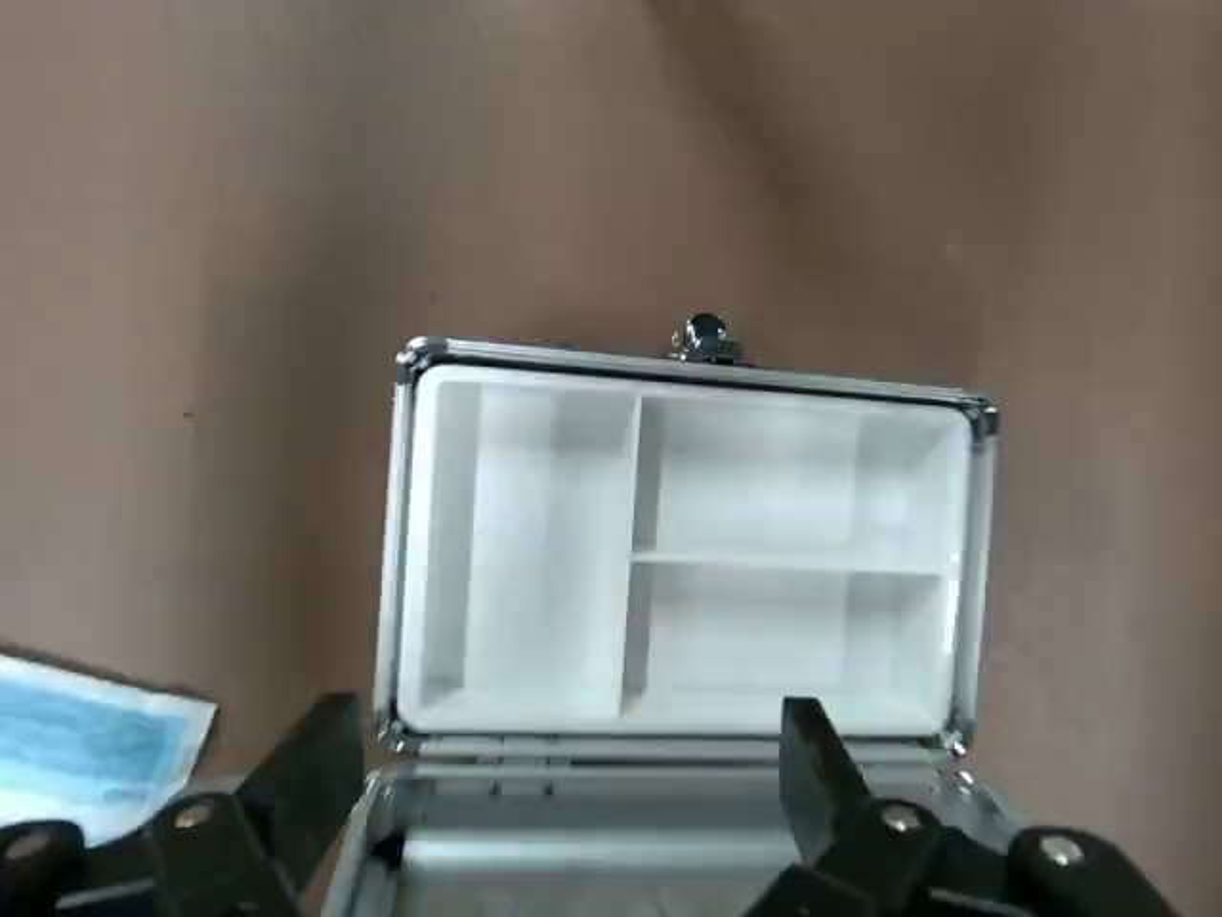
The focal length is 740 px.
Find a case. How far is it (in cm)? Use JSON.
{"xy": [642, 549], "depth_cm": 32.7}
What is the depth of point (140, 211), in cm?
37.2
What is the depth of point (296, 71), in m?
0.38
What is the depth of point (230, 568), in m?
0.38
